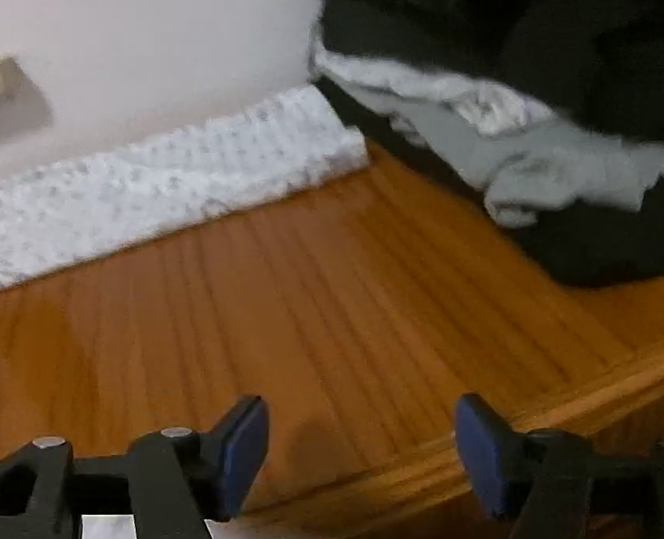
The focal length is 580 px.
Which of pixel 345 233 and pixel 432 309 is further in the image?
pixel 345 233

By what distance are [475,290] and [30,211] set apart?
310 millimetres

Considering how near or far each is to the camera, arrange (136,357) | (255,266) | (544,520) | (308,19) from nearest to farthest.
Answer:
(544,520), (136,357), (255,266), (308,19)

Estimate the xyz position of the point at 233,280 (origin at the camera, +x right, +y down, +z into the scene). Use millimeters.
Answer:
(-46, 5, 270)

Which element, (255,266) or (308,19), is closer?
(255,266)

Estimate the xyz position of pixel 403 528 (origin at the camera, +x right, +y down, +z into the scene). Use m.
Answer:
(0.020, 0.075, 0.158)

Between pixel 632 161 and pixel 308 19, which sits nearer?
pixel 632 161

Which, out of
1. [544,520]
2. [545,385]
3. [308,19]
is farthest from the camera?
[308,19]

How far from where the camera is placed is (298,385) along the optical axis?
0.205 m

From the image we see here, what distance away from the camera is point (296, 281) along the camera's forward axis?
0.261 meters

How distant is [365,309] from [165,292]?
9.6cm

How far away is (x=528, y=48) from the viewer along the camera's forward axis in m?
0.259

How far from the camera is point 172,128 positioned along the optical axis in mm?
508

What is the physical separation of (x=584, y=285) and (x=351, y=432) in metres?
0.117

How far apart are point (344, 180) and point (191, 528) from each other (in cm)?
29.4

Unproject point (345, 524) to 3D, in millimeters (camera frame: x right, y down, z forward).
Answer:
(3, 72, 156)

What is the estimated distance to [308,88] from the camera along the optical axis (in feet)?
1.591

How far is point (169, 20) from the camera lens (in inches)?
18.47

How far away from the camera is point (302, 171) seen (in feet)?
1.117

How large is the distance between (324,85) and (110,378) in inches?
13.45

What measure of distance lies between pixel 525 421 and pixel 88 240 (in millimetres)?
254

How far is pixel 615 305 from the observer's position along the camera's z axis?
0.217 metres

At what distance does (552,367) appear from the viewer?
196mm
